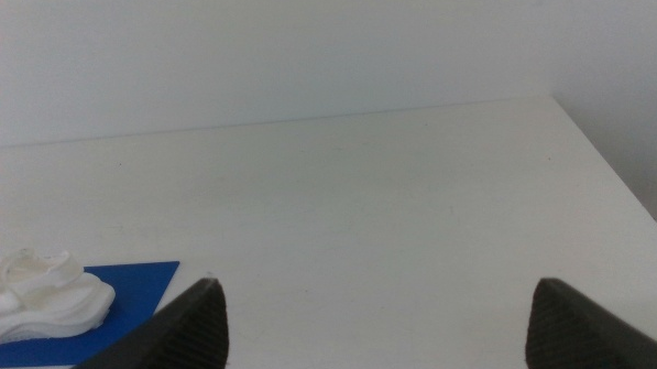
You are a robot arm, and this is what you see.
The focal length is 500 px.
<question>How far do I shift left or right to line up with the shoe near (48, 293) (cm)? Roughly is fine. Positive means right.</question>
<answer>-22</answer>
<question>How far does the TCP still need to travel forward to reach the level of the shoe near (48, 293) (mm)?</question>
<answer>199</answer>
